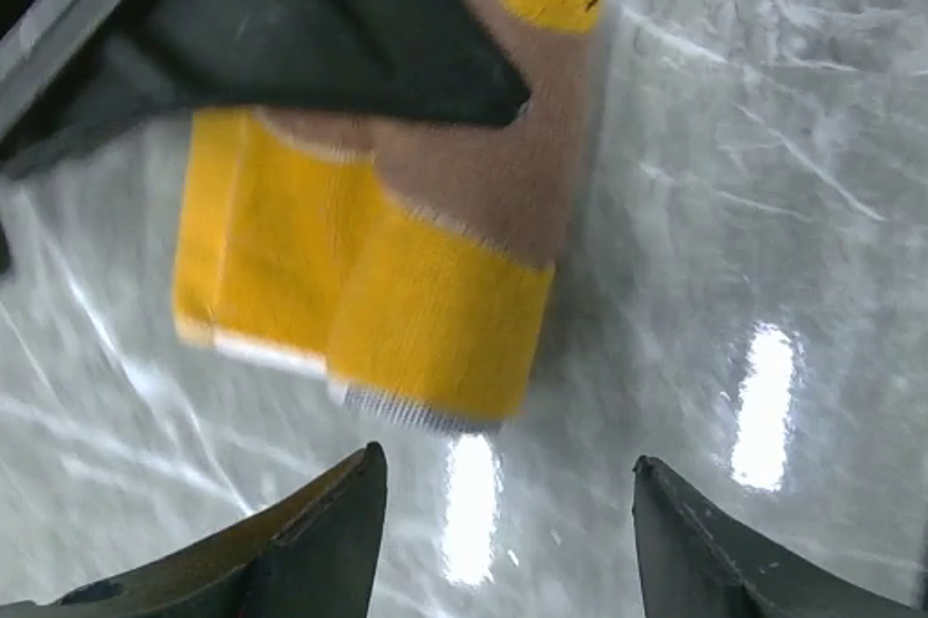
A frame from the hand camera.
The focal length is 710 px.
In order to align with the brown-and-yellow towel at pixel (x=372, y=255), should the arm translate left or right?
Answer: left
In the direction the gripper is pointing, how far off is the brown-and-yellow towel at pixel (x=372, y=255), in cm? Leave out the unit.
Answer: 6.5
